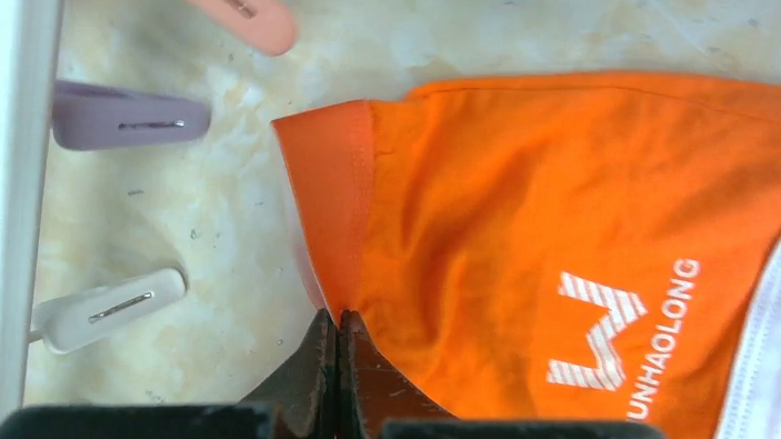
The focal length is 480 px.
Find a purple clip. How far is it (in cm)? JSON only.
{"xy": [104, 117], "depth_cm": 13.6}
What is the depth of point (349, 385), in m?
0.089
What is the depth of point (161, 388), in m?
0.212
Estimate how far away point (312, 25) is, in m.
0.166
